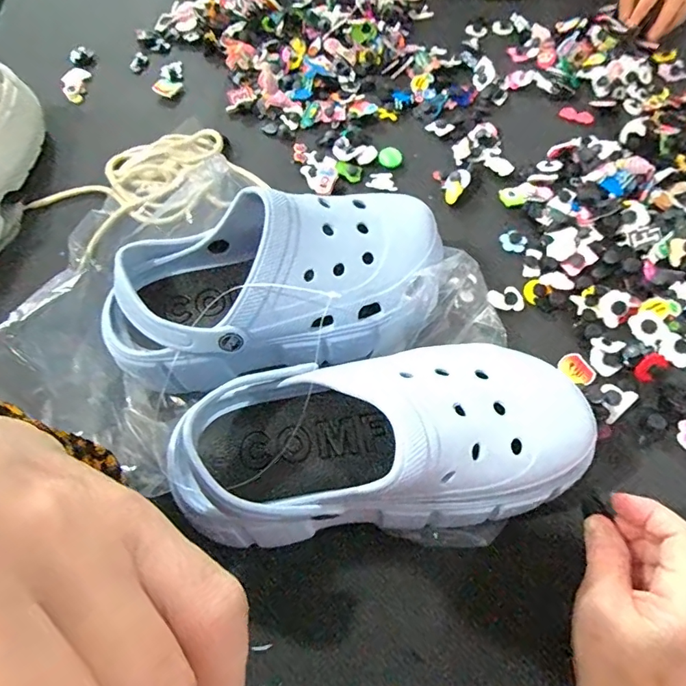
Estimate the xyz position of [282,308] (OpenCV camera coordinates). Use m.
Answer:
(-0.042, -0.024, 0.319)

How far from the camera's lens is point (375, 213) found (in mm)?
351

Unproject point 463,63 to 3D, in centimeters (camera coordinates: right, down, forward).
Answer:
(14.7, -34.0, 56.1)

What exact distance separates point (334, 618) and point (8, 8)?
0.92 m

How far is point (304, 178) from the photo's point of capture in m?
0.48

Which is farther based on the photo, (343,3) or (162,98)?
(343,3)

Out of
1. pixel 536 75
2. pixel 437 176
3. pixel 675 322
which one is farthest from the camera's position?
pixel 536 75

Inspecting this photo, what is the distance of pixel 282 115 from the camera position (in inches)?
20.71

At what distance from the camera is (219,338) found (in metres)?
0.31

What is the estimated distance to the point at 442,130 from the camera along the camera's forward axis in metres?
0.51

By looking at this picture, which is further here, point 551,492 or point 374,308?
point 374,308

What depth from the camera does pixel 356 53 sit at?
1.905ft

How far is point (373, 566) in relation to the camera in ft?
1.02

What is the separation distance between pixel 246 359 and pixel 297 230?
9.8cm

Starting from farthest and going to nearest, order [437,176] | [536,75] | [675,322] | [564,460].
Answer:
[536,75]
[437,176]
[675,322]
[564,460]

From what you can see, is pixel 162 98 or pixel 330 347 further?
pixel 162 98

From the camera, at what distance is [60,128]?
0.53m

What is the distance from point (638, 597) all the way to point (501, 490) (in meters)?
0.09

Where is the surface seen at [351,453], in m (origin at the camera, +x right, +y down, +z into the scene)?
(0.006, 0.069, 0.289)

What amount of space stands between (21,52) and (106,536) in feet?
3.14

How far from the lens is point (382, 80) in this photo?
552 millimetres

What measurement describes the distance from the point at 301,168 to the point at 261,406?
0.29m

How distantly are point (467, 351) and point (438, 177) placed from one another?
253 mm
